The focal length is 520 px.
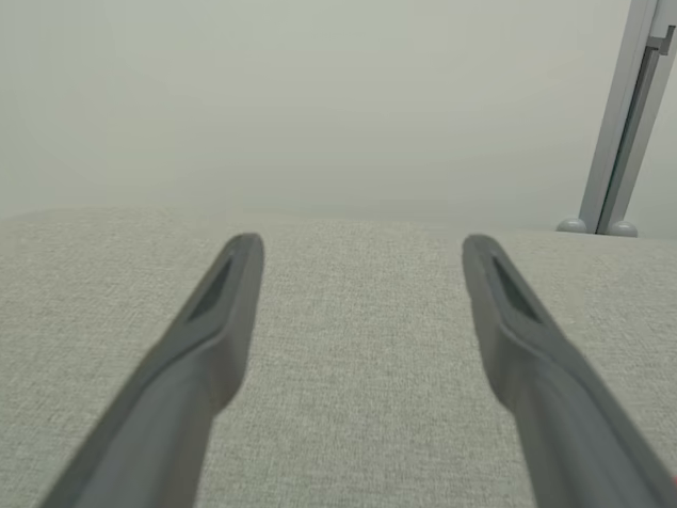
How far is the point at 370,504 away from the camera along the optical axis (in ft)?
0.700

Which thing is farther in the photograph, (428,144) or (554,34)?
(428,144)

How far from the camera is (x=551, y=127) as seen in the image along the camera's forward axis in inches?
25.66

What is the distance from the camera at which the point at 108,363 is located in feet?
0.941

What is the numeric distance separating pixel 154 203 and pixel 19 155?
218 millimetres

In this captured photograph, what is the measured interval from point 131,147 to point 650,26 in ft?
2.326

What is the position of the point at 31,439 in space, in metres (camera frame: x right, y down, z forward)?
(-0.137, 0.083, 0.247)

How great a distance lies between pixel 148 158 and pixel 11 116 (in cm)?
21.2

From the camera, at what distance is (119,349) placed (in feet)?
0.975

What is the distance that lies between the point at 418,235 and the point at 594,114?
1.253 feet

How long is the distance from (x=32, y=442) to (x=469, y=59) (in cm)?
58.2

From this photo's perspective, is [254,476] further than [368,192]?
No

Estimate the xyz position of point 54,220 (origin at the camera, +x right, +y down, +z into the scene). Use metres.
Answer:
(-0.244, -0.030, 0.465)

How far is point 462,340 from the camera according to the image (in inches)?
11.57

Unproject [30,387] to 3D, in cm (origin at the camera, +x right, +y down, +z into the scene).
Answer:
(-15.4, 6.7, 27.5)

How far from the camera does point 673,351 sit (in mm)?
282

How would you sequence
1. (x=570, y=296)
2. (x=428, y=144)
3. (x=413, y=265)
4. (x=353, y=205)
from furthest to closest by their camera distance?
(x=353, y=205) → (x=428, y=144) → (x=413, y=265) → (x=570, y=296)

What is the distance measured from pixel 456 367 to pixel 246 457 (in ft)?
0.370

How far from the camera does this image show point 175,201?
31.17 inches

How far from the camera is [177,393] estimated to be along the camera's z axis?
73 mm

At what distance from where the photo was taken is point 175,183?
78.7 centimetres

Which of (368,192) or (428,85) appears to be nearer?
(428,85)

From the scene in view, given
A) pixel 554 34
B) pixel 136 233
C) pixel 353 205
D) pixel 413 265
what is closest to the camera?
pixel 413 265
